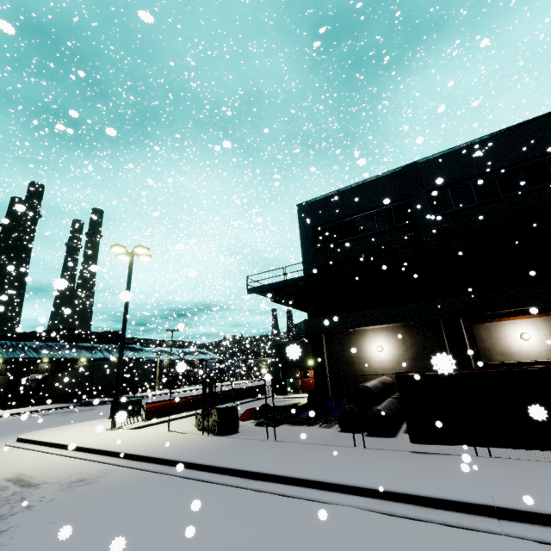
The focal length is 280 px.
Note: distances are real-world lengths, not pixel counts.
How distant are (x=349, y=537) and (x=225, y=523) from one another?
7.69ft

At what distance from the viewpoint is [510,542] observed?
4238mm

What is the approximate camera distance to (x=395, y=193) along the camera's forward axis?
61.5 feet

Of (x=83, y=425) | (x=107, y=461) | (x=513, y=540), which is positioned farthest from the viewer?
(x=83, y=425)

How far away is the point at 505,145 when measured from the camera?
16.1 metres

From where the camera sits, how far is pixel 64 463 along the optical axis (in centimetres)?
988

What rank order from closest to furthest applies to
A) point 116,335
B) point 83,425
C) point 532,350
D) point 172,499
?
point 172,499 → point 532,350 → point 83,425 → point 116,335

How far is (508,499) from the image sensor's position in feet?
16.1

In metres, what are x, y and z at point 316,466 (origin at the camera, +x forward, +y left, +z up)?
(7.21, -1.07, -4.99)

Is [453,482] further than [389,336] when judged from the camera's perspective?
No

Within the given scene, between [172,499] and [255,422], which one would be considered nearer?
[172,499]

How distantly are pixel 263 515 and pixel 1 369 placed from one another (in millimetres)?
46645

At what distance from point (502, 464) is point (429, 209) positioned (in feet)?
47.0

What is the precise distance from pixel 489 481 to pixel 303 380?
880 inches

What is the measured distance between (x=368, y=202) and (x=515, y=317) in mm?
10708

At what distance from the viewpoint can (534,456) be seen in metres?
7.32

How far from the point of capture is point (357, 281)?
18.3 m

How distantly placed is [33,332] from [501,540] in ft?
169

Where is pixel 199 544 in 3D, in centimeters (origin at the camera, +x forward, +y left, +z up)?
(471, 130, -460)

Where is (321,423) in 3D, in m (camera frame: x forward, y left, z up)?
(12.18, -2.04, -6.53)

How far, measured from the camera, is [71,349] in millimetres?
40281

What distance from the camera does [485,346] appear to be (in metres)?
14.4

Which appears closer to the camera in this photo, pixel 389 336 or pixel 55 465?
pixel 55 465
